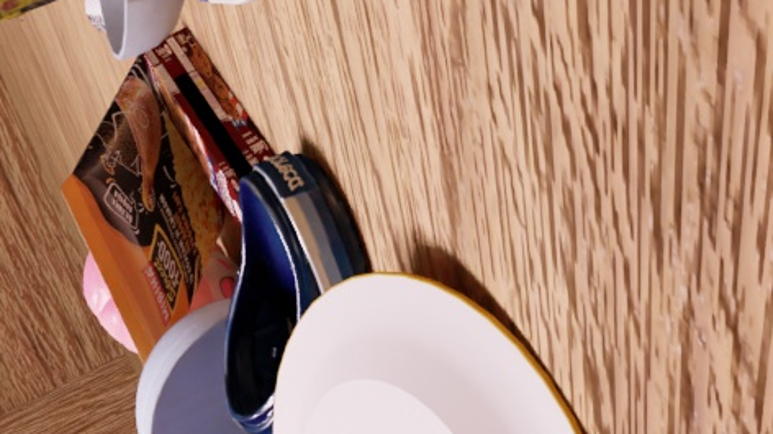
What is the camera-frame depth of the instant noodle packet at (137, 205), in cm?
102.7
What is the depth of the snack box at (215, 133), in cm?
93.9
